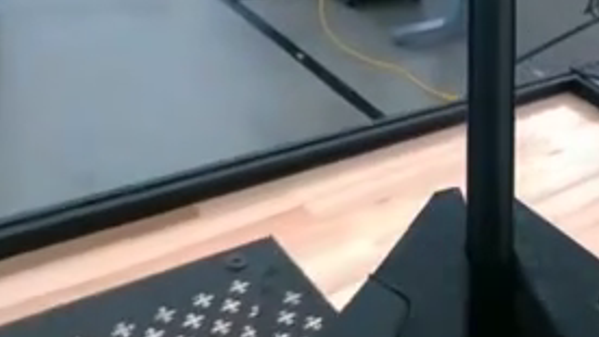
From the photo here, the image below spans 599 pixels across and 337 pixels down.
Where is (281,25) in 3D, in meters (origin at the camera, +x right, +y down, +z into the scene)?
(-0.073, -0.621, 3.048)

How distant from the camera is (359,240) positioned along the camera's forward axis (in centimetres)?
55.5

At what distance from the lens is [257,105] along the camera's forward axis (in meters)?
2.459

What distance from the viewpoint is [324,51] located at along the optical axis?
289.5cm

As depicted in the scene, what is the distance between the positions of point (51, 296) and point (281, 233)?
0.531 ft

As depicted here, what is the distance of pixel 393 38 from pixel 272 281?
113.01 inches

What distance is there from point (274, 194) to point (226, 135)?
1.699 m

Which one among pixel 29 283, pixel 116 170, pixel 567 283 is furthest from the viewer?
pixel 116 170

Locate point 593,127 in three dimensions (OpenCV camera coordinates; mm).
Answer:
(332, -45, 755)

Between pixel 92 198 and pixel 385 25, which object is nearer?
pixel 92 198

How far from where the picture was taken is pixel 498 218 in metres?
0.084

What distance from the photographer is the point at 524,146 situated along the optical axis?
70.1 cm

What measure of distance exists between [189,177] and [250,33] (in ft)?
8.009

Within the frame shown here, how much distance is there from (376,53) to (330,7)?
0.477 meters

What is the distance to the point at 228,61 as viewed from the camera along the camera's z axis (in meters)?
2.714

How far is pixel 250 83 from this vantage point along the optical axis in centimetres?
258.8

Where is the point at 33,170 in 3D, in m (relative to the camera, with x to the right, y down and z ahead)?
(-0.697, -0.001, 2.016)

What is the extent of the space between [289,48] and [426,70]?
0.569 meters

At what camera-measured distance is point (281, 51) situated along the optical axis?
284.1cm

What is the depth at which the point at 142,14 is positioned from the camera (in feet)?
9.735

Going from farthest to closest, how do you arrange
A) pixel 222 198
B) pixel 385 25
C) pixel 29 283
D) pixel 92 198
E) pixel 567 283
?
pixel 385 25 → pixel 222 198 → pixel 92 198 → pixel 29 283 → pixel 567 283

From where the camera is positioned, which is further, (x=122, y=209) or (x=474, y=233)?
(x=122, y=209)
